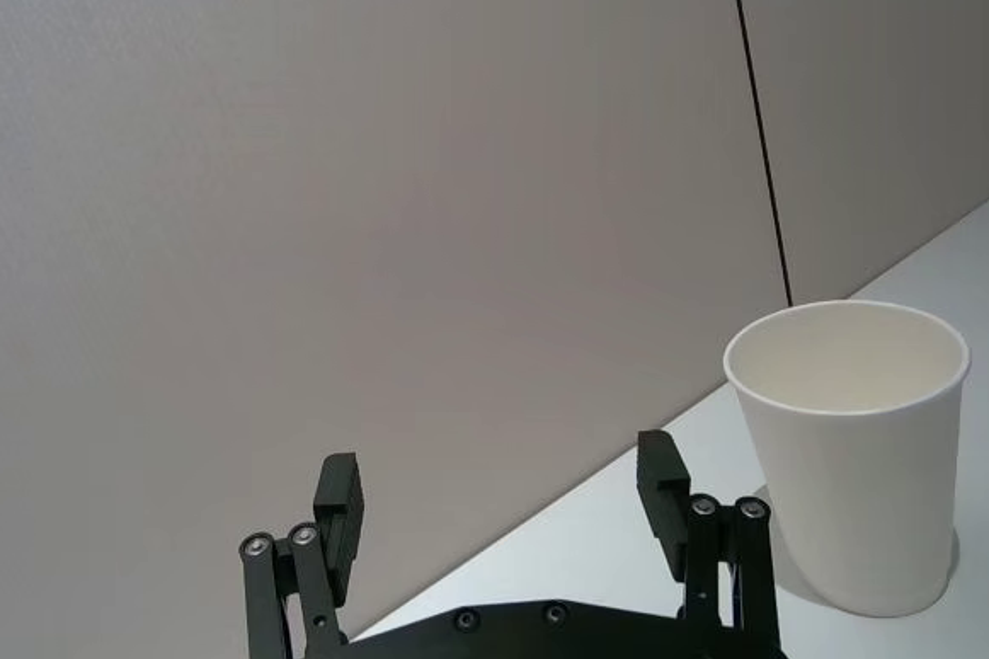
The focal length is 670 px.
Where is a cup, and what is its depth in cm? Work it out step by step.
Position in the image: (846, 383)
Edges: (824, 597), (852, 300)
Span in the image = sqrt((852 - 824)**2 + (597 - 300)**2) = 298 px
Physical span ~ 13.1 cm
Depth = focal length * physical span / span in the image = 670 * 13.1 / 298 = 29.5 cm
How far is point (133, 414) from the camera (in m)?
0.291
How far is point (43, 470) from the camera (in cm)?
27.6
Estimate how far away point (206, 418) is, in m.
0.306
